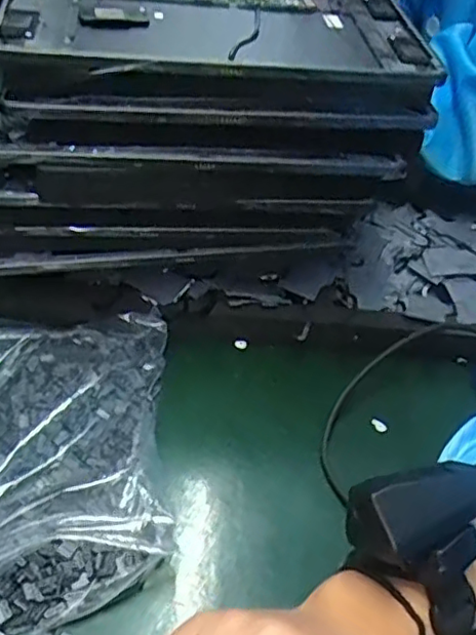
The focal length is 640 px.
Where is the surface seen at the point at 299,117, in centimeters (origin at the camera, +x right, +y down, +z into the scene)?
(3.5, -11.5, 37.3)

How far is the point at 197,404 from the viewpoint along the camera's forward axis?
1.460ft

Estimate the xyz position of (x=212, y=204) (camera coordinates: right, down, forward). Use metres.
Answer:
(-0.016, -0.071, 0.409)

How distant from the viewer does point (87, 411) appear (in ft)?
1.376

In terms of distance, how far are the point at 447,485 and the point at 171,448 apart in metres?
0.189

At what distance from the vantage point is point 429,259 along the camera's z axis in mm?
539

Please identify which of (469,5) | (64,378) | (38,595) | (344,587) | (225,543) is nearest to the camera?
(344,587)

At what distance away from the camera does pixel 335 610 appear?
0.271m

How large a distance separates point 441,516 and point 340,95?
0.775ft

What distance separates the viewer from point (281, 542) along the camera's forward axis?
387 mm

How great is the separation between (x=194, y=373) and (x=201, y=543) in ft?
0.426

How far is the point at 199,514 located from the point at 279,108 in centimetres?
24.4

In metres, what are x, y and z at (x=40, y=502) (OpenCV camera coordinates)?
(-0.114, 0.107, 0.372)

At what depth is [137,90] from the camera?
0.355m

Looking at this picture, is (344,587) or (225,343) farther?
(225,343)

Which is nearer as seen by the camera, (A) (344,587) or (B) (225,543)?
(A) (344,587)

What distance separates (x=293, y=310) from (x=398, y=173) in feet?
0.439

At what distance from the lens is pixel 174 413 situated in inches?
17.01

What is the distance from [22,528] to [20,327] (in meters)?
0.164

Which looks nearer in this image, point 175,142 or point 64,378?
point 175,142

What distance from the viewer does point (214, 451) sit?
16.49 inches

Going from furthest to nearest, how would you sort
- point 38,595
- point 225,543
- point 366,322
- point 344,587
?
1. point 366,322
2. point 225,543
3. point 38,595
4. point 344,587

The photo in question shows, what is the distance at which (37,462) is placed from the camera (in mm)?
391
